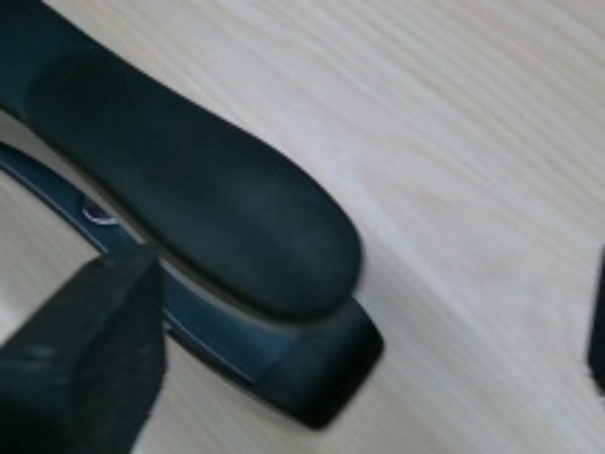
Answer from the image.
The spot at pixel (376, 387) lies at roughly 0.21 m from the camera.
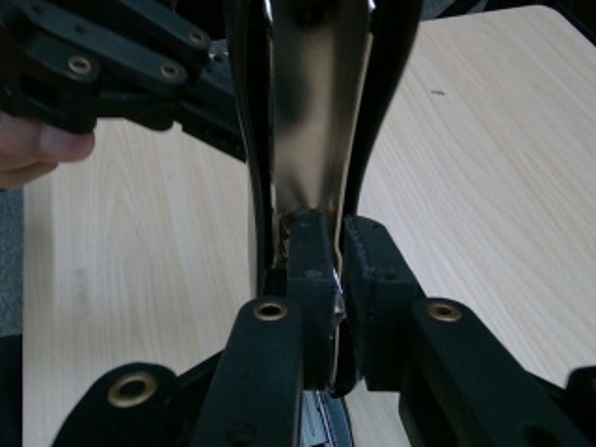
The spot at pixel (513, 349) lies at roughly 0.27 m from the camera.
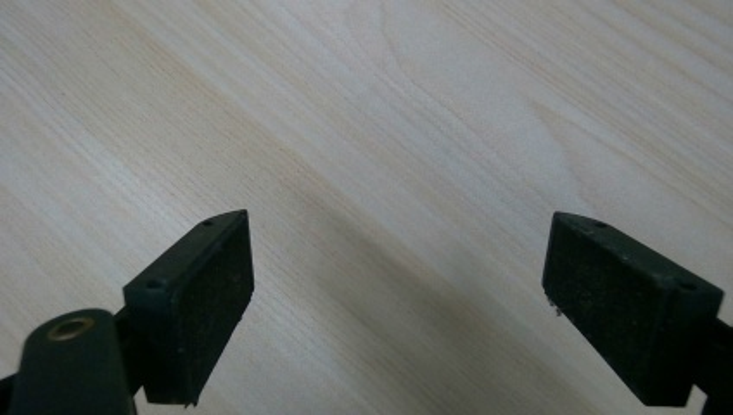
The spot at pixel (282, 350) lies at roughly 0.13 m from the camera.
